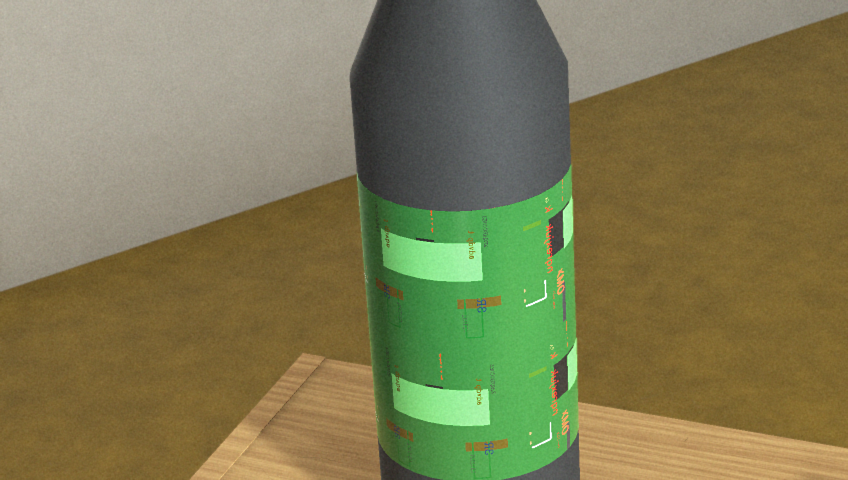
(1) Between pixel (439, 8) and pixel (213, 311), what's closest to the camera?
Solution: Pixel (439, 8)
(2) Pixel (520, 422) is how far from the camera, in meters?
Solution: 0.80 m
(3) Need depth of pixel (585, 344) from the camera. In meters, please.
Solution: 3.75 m
(4) If you stretched a string from pixel (212, 363) straight to pixel (520, 422), how long would it be, in meters?
Solution: 3.00 m
